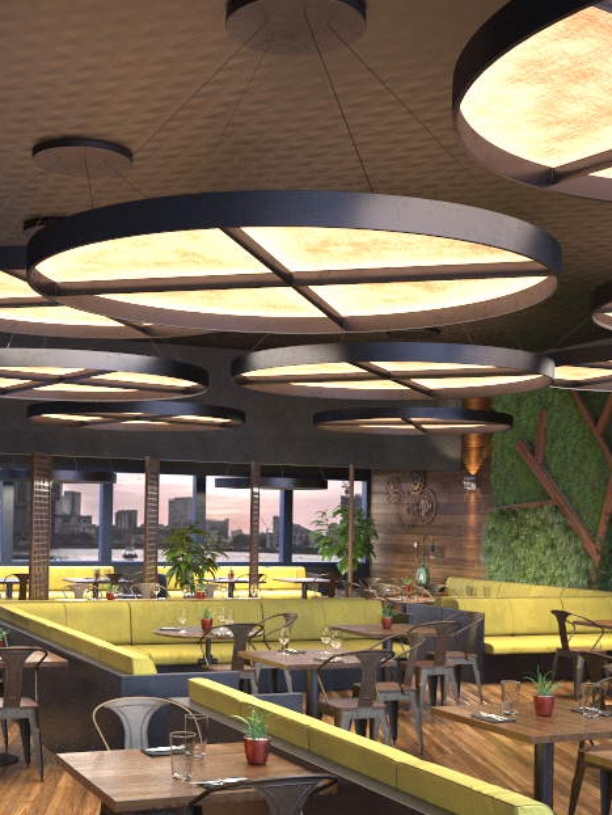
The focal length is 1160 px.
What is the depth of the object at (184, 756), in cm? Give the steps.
Edge pixels: (182, 730), (184, 782)
True size ≈ 20.1 cm
Size in the image = √((184 - 182)² + (782 - 730)²) = 52 px
Distance from the camera = focal length · true size / size in the image = 1160 · 20.1 / 52 = 448.4 cm
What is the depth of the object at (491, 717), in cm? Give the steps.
Edge pixels: (471, 713), (515, 721)
True size ≈ 24.0 cm
Size in the image = √((515 - 471)² + (721 - 713)²) = 45 px
Distance from the camera = focal length · true size / size in the image = 1160 · 24.0 / 45 = 618.7 cm
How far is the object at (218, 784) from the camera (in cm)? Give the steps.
Edge pixels: (189, 784), (248, 780)
True size ≈ 22.7 cm
Size in the image = √((248 - 189)² + (784 - 780)²) = 59 px
Distance from the camera = focal length · true size / size in the image = 1160 · 22.7 / 59 = 446.3 cm
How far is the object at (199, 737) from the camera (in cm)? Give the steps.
Edge pixels: (199, 712), (196, 758)
True size ≈ 19.6 cm
Size in the image = √((199 - 196)² + (758 - 712)²) = 46 px
Distance from the camera = focal length · true size / size in the image = 1160 · 19.6 / 46 = 494.3 cm
